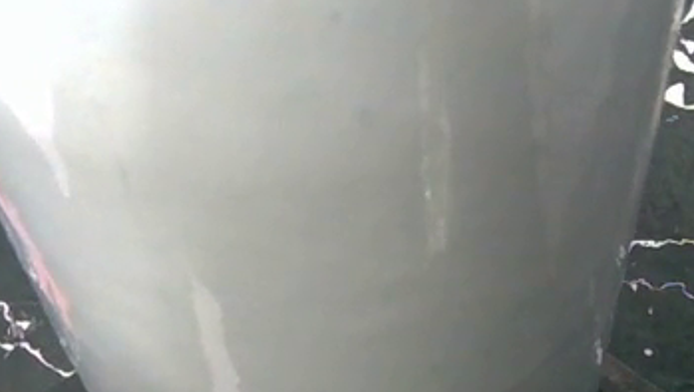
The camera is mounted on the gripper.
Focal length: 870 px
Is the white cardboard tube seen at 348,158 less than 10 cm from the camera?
yep

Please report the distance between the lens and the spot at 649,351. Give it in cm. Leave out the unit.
27.4

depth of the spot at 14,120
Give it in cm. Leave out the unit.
6.5

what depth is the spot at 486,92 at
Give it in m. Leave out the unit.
0.061

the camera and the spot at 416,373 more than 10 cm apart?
nope

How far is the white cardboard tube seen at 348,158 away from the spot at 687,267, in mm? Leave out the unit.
234

